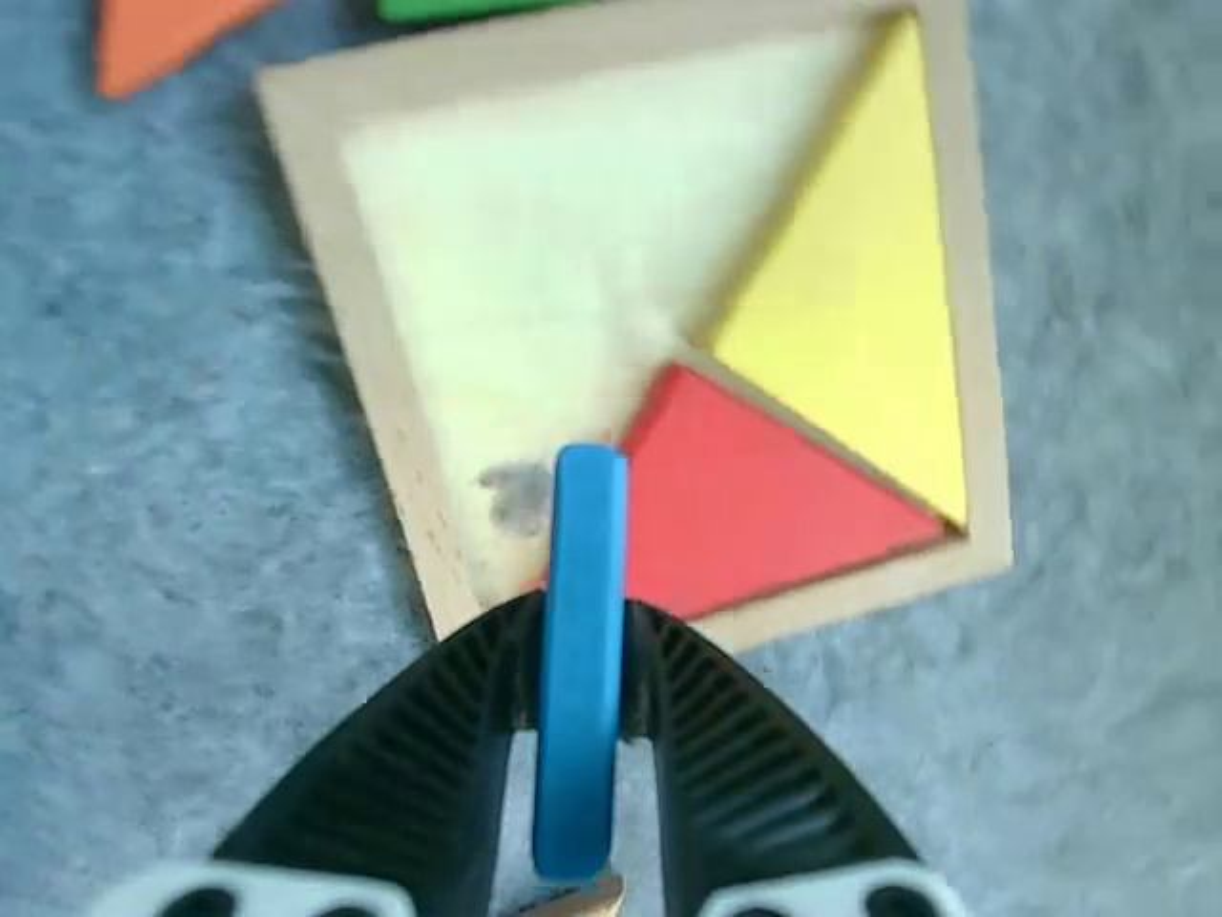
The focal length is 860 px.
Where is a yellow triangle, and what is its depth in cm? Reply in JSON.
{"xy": [860, 325], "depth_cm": 16.9}
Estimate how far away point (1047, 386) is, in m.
0.194
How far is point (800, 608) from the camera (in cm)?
18.4
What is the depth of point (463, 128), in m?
0.146
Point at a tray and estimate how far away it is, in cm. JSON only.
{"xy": [316, 172], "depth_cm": 14.1}
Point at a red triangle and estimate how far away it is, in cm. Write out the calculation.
Pixel: (764, 505)
Edges: (711, 612), (811, 441)
Apparent size = sqrt((811 - 711)^2 + (612 - 441)^2) = 198 px
Real size ≈ 4.1 cm
Depth = focal length * real size / apparent size = 860 * 4.1 / 198 = 17.8 cm
